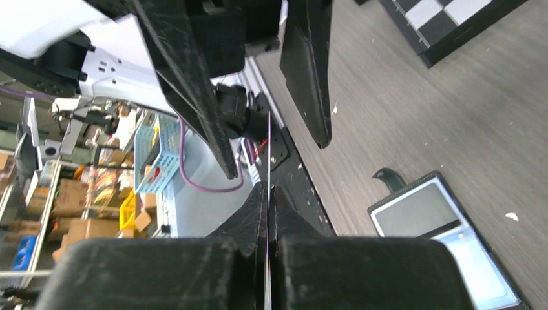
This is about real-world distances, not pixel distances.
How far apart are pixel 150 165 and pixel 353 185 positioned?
0.71 meters

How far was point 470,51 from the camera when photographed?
342 mm

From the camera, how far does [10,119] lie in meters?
3.35

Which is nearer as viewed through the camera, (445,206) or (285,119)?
(445,206)

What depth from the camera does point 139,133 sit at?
105.4 centimetres

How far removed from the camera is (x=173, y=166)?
2.870ft

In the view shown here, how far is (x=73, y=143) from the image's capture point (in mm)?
783

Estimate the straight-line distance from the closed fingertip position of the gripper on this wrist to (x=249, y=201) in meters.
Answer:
0.04

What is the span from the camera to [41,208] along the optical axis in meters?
3.27

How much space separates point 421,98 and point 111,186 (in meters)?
3.47

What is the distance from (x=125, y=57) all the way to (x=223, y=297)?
2.651 ft

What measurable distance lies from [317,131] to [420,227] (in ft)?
0.76

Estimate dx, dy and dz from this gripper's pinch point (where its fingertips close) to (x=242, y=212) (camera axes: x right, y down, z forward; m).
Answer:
(-0.009, 0.003, -0.051)

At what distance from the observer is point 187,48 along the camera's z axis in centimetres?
13.3

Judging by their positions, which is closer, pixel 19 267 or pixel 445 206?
pixel 445 206

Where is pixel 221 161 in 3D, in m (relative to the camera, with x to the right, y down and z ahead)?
(-0.030, 0.003, 0.157)

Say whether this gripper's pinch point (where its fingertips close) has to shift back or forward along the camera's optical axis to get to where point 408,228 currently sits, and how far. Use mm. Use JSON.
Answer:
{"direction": "forward", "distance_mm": 186}

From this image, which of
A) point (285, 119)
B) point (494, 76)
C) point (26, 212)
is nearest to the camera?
point (494, 76)

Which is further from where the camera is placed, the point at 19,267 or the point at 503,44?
the point at 19,267

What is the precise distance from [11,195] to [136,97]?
12.956 feet

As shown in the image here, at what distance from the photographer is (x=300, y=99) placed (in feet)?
0.60

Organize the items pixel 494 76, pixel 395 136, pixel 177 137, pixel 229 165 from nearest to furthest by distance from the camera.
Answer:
pixel 229 165 < pixel 494 76 < pixel 395 136 < pixel 177 137

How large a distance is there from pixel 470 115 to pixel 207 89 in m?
0.32

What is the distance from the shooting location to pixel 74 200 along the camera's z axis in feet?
11.06

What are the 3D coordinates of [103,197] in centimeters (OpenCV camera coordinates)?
(-192.9, 46.8, 310.1)

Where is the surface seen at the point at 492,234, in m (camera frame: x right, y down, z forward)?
(0.222, 0.080, 0.283)

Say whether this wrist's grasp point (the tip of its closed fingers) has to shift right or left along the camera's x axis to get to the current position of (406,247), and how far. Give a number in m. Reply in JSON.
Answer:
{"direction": "right", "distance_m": 0.019}
